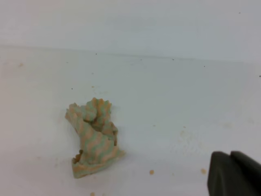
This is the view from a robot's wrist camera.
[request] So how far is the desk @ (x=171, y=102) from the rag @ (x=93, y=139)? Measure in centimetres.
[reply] 19.8 centimeters
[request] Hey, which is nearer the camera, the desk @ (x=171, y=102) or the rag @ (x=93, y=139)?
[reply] the rag
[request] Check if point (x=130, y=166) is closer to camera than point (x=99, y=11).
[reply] yes
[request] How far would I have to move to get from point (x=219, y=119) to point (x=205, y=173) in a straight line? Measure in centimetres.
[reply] 13.5 centimeters
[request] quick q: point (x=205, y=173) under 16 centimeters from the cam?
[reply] no
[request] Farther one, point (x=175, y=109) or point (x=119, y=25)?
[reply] point (x=119, y=25)
